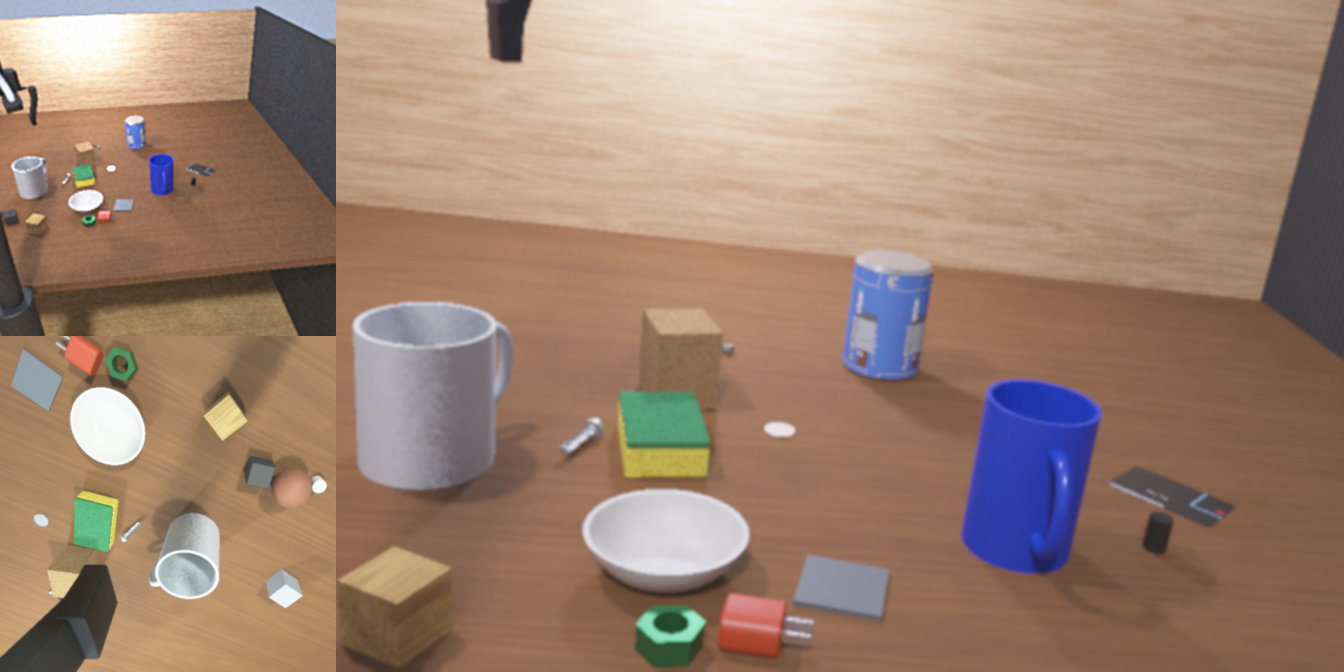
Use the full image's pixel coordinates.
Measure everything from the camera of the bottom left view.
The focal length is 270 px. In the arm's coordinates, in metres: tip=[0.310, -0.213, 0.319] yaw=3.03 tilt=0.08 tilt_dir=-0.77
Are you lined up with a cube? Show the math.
Cube: at (225, 416)
Where the gripper would land: (225, 433)
Error right in the picture ≈ 0.000 m
Error up in the picture ≈ 0.028 m
Picture right, in the arm's axes = (cos(yaw), sin(yaw)) = (cos(3.03), sin(3.03)) = (-0.994, 0.111)
Picture up, in the arm's axes = (-sin(yaw), cos(yaw)) = (-0.111, -0.994)
Move = error right · picture right + error up · picture up = 0.000 · (-0.994, 0.111) + 0.028 · (-0.111, -0.994) = (-0.003, -0.028) m
New position = tip + move = (0.310, -0.213) + (-0.003, -0.028) = (0.307, -0.241) m
Length of the move = √((-0.003)² + (-0.028)²) = 0.028 m
Lined up (within 0.02 m)? 0.028 ≥ 0.02, so no
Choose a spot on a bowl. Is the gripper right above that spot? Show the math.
Bowl: at (107, 425)
Where the gripper would land: (225, 433)
Error right in the picture ≈ -0.165 m
Error up in the picture ≈ 0.011 m
Picture right, in the arm's axes = (cos(yaw), sin(yaw)) = (cos(3.03), sin(3.03)) = (-0.994, 0.111)
Picture up, in the arm's axes = (-sin(yaw), cos(yaw)) = (-0.111, -0.994)
Move = error right · picture right + error up · picture up = -0.165 · (-0.994, 0.111) + 0.011 · (-0.111, -0.994) = (0.163, -0.029) m
New position = tip + move = (0.310, -0.213) + (0.163, -0.029) = (0.473, -0.242) m
Length of the move = √(0.163² + (-0.029)²) = 0.166 m
Lined up (within 0.02 m)? 0.166 ≥ 0.02, so no
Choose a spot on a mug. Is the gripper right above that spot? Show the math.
Mug: at (189, 566)
Where the gripper would land: (225, 433)
Error right in the picture ≈ -0.055 m
Error up in the picture ≈ -0.216 m
Picture right, in the arm's axes = (cos(yaw), sin(yaw)) = (cos(3.03), sin(3.03)) = (-0.994, 0.111)
Picture up, in the arm's axes = (-sin(yaw), cos(yaw)) = (-0.111, -0.994)
Move = error right · picture right + error up · picture up = -0.055 · (-0.994, 0.111) + (-0.216) · (-0.111, -0.994) = (0.079, 0.209) m
New position = tip + move = (0.310, -0.213) + (0.079, 0.209) = (0.389, -0.004) m
Length of the move = √(0.079² + 0.209²) = 0.223 m
Lined up (within 0.02 m)? 0.223 ≥ 0.02, so no
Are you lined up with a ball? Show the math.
Ball: at (291, 488)
Where the gripper would land: (225, 433)
Error right in the picture ≈ 0.089 m
Error up in the picture ≈ -0.059 m
Picture right, in the arm's axes = (cos(yaw), sin(yaw)) = (cos(3.03), sin(3.03)) = (-0.994, 0.111)
Picture up, in the arm's axes = (-sin(yaw), cos(yaw)) = (-0.111, -0.994)
Move = error right · picture right + error up · picture up = 0.089 · (-0.994, 0.111) + (-0.059) · (-0.111, -0.994) = (-0.082, 0.069) m
New position = tip + move = (0.310, -0.213) + (-0.082, 0.069) = (0.228, -0.144) m
Length of the move = √((-0.082)² + 0.069²) = 0.107 m
Lined up (within 0.02 m)? 0.107 ≥ 0.02, so no
